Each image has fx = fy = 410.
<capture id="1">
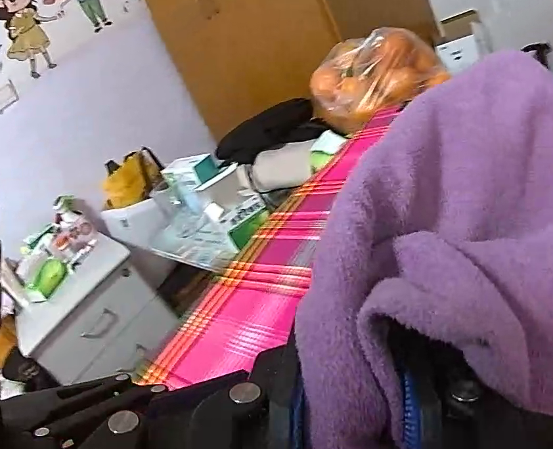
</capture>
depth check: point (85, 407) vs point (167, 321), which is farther Point (167, 321)
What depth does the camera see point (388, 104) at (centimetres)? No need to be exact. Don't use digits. Seventy-three centimetres
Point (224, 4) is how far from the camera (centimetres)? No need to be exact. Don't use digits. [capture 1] One hundred ten centimetres
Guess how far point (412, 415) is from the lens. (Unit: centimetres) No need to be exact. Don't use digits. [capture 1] Seven centimetres
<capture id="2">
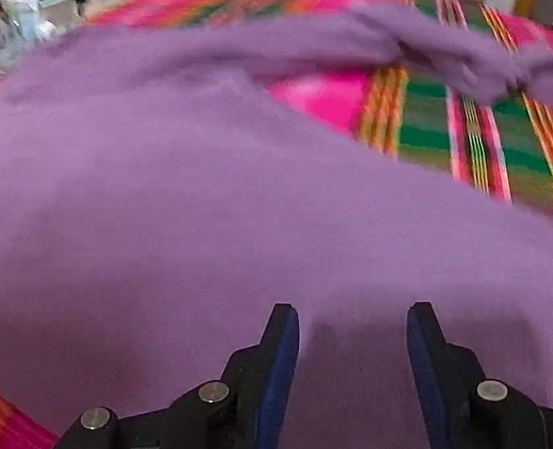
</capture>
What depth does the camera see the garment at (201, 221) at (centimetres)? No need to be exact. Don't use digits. Nineteen centimetres
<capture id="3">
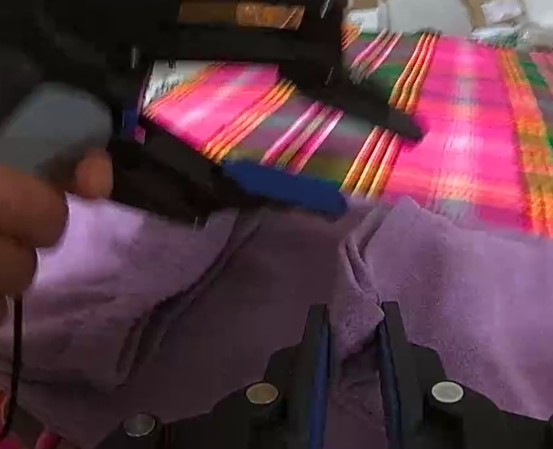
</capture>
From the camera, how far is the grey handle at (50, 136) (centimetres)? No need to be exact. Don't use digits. Ten centimetres
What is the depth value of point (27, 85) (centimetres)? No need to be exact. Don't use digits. Ten centimetres
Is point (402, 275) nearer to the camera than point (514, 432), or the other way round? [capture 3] Point (514, 432)
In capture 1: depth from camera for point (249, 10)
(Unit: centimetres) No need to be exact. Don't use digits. One hundred five centimetres
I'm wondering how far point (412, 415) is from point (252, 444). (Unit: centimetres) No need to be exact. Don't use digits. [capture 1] Three centimetres
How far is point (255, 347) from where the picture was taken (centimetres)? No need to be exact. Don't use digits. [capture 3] Eighteen centimetres
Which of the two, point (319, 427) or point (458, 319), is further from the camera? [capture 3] Point (458, 319)
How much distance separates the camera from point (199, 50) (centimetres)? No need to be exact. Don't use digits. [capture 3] Twelve centimetres
